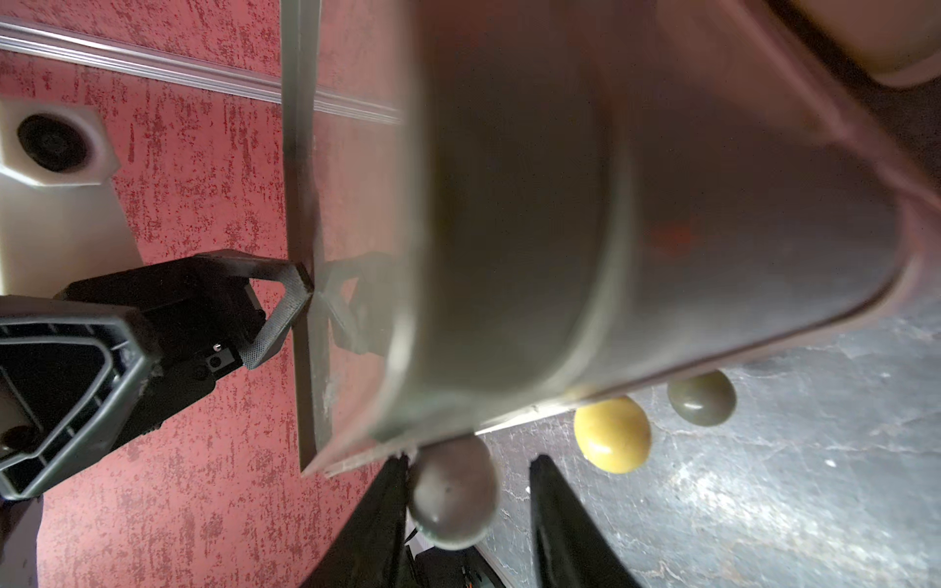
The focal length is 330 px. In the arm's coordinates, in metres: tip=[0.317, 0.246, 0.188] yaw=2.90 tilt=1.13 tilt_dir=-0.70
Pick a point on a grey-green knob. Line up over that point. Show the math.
Grey-green knob: at (454, 491)
Where the gripper would land: (618, 427)
Gap right in the image ≈ 0.008 m, after correcting for the viewing angle (in raw pixels, the point is left of the landing spot)
Gap up in the image ≈ 0.003 m
Image right, in the arm's axes = (cos(yaw), sin(yaw)) = (cos(2.90), sin(2.90)) = (-0.971, 0.239)
Image up, in the arm's axes = (-sin(yaw), cos(yaw)) = (-0.239, -0.971)
Move = gap right · image right + gap up · image up = 0.008 · (-0.971, 0.239) + 0.003 · (-0.239, -0.971) = (-0.008, -0.001) m
Goal = tip + move = (0.317, 0.246) + (-0.008, -0.001) = (0.309, 0.245) m
Length of the move = √((-0.008)² + (-0.001)²) = 0.008 m
Lined up before the move (within 0.02 m)? 0.008 < 0.02, so yes
